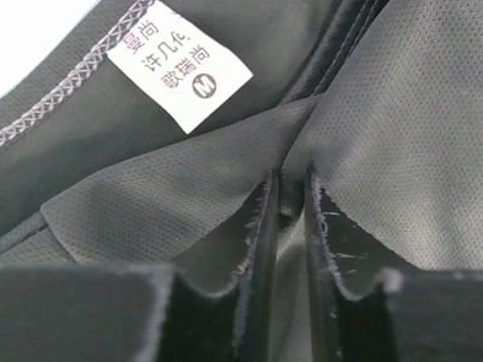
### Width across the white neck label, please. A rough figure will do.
0.03 metres

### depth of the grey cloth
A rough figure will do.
0.14 metres

